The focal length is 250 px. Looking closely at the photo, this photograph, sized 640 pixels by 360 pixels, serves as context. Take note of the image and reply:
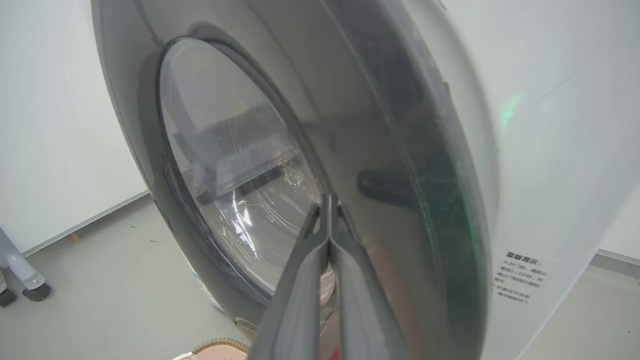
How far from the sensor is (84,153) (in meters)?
0.78

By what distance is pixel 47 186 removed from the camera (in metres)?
0.77

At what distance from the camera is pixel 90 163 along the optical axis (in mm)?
793

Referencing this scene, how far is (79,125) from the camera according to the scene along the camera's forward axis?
0.77m

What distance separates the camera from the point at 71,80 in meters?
0.74

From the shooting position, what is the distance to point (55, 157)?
0.77 m

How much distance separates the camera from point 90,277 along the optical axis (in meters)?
0.74
